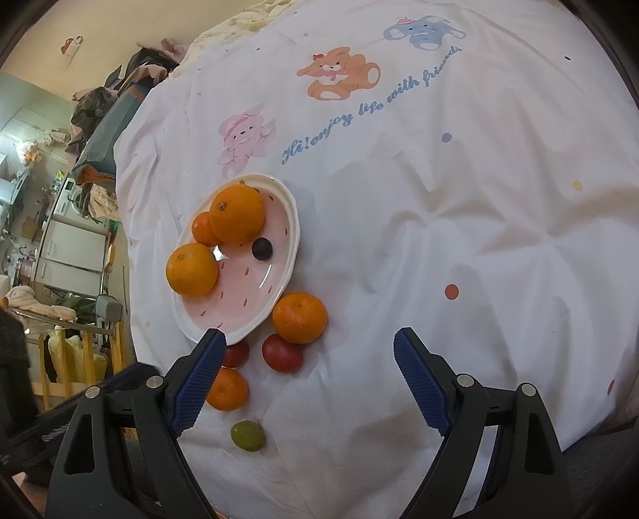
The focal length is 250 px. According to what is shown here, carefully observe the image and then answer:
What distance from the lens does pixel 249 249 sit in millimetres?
265

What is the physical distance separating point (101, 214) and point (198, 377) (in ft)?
3.192

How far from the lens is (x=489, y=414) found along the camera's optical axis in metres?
0.055

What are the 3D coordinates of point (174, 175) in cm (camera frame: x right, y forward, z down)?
(-24.6, 37.8, -16.3)

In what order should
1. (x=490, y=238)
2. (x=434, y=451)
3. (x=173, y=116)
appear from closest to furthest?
(x=434, y=451) < (x=490, y=238) < (x=173, y=116)

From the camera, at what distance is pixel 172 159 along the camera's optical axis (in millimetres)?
402

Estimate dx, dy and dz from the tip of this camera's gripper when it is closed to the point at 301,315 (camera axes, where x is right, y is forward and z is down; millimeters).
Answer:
(-8, 55, 1)

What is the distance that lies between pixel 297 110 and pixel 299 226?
0.179m

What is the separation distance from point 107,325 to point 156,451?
7.181 ft

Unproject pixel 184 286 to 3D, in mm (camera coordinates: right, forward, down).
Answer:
(-135, 241, 22)

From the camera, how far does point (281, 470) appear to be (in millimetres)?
160

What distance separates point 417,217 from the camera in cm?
18.0

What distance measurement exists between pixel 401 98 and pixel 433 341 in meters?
0.238

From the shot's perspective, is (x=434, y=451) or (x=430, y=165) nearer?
(x=434, y=451)

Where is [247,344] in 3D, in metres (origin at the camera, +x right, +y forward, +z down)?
(-0.062, 0.229, 0.077)

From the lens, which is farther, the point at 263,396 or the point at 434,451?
the point at 263,396

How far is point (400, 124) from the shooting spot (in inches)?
7.91

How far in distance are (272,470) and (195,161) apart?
43.8 cm

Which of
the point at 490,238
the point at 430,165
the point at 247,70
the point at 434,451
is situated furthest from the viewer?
the point at 247,70

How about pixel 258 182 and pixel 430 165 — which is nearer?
pixel 430 165

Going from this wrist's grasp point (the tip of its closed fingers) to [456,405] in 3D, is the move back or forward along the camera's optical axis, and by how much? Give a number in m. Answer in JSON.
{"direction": "back", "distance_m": 0.067}

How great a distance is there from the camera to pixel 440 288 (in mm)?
153

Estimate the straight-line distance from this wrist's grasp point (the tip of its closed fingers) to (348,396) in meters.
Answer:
0.068

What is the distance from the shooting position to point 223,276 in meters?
0.274

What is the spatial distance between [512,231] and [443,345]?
0.099m

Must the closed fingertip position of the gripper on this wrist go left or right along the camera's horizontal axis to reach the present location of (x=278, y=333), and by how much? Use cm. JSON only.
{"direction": "left", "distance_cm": 2.8}

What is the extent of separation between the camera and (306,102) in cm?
26.9
